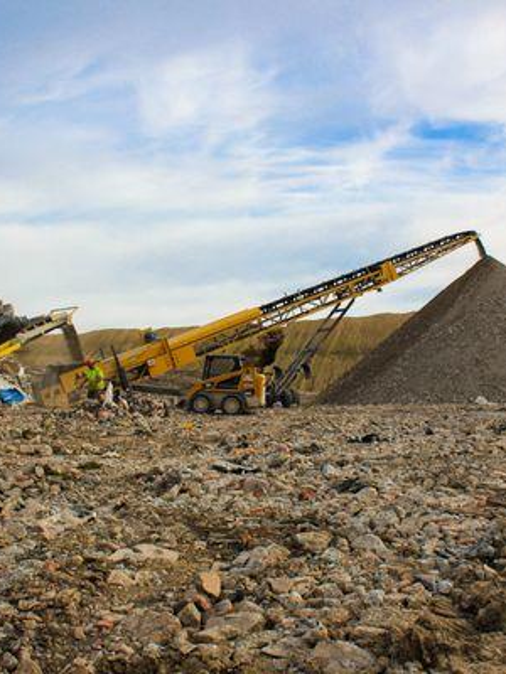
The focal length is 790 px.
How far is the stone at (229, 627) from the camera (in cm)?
433.6
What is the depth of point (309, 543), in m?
5.688
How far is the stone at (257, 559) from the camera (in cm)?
539.1
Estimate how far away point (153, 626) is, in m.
4.408
